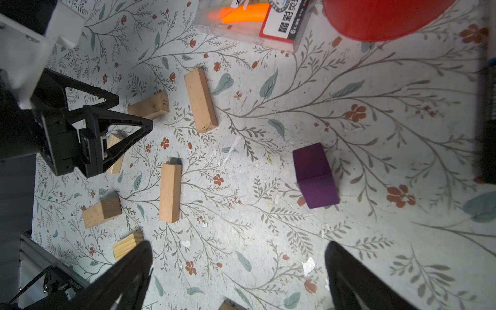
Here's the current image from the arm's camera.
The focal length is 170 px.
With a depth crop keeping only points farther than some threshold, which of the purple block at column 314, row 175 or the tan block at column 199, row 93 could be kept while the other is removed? the tan block
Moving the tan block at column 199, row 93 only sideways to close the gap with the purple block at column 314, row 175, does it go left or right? right
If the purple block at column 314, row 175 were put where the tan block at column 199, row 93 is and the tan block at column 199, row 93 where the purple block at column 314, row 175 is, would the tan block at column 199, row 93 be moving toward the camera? yes
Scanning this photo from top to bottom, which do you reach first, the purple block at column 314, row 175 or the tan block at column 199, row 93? the tan block
